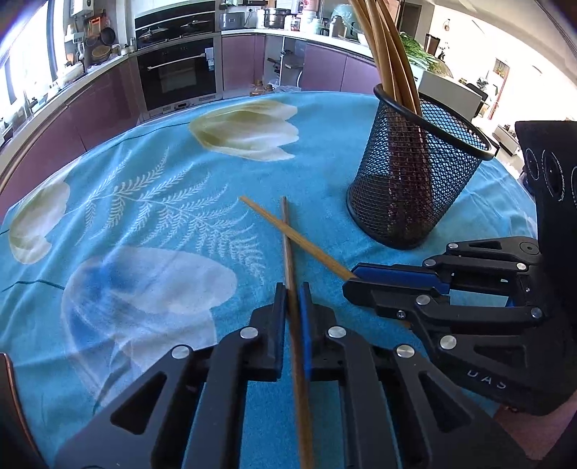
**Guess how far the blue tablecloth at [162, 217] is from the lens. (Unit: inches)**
5.9 inches.

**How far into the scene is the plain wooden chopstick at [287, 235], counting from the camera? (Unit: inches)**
5.8 inches.

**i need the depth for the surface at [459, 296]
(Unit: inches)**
5.2 inches.

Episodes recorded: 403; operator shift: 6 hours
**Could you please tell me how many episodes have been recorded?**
So far, 403 episodes have been recorded.

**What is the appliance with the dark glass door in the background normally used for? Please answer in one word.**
Cooking

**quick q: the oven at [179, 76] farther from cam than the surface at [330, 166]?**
Yes.

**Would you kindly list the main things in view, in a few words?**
Wooden sticks, mesh cup, tablecloth, black grippers, oven, cabinets.

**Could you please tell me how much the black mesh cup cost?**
Can't tell from the photo.

